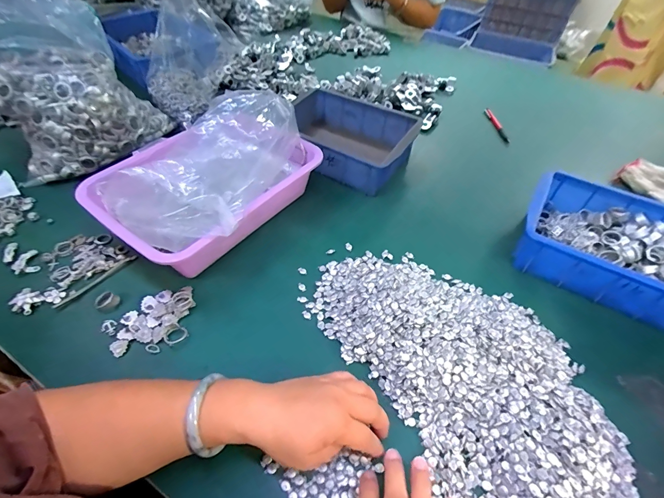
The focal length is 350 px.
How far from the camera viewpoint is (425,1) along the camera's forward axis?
44.79 inches

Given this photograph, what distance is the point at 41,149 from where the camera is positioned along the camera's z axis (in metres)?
0.548

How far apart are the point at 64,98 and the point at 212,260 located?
336 millimetres

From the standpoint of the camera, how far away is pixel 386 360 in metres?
0.396

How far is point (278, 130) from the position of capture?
50.0 centimetres

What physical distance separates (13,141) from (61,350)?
495mm

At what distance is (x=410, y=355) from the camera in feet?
1.267

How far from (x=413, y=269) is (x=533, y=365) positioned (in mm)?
182

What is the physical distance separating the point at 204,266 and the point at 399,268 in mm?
266

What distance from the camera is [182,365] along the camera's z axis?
0.398 meters

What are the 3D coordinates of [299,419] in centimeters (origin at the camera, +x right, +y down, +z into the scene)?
(-2.8, 14.4, 29.3)

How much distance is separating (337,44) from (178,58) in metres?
0.448

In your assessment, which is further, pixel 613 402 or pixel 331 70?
pixel 331 70

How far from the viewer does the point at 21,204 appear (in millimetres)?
532

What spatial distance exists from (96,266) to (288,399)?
345 mm

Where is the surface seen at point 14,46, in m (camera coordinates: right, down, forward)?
(-0.431, -0.275, 0.471)

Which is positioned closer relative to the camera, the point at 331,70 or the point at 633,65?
the point at 331,70

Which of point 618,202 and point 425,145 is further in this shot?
point 425,145

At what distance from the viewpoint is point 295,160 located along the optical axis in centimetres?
55.0

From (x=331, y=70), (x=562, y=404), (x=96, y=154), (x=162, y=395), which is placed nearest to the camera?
(x=162, y=395)

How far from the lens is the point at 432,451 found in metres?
0.342

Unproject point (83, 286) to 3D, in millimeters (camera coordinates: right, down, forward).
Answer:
(-324, 49, 452)

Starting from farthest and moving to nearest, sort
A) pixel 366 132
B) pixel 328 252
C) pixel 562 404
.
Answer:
pixel 366 132 → pixel 328 252 → pixel 562 404
